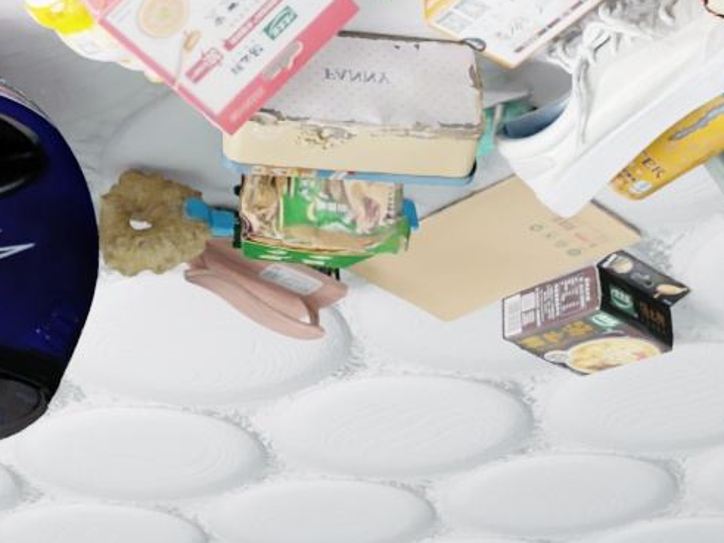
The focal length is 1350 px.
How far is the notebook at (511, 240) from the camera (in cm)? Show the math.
Opposite edges: (347, 270), (640, 236)
Actual size across the view ≈ 24.1 cm
Size in pixels = √((640 − 347)² + (270 − 236)²) = 295 px
Distance = focal length × actual size / size in pixels = 1350 × 24.1 / 295 = 110.3 cm
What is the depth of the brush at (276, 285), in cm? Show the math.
Opposite edges: (187, 265), (323, 333)
Actual size across the view ≈ 12.1 cm
Size in pixels = √((323 − 187)² + (333 − 265)²) = 152 px
Distance = focal length × actual size / size in pixels = 1350 × 12.1 / 152 = 107.5 cm
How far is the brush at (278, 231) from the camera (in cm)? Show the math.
Opposite edges: (98, 223), (418, 223)
Actual size across the view ≈ 24.0 cm
Size in pixels = 418 − 98 = 320 px
Distance = focal length × actual size / size in pixels = 1350 × 24.0 / 320 = 101.2 cm
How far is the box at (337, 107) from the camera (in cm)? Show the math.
Opposite edges: (224, 137), (478, 157)
Actual size across the view ≈ 16.5 cm
Size in pixels = √((478 − 224)² + (157 − 137)²) = 255 px
Distance = focal length × actual size / size in pixels = 1350 × 16.5 / 255 = 87.4 cm
